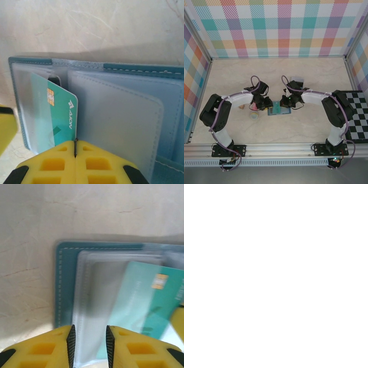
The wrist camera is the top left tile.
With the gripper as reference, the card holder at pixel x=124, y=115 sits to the right.
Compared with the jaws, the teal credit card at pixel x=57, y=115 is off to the left.
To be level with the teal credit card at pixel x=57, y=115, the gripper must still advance two centimetres.
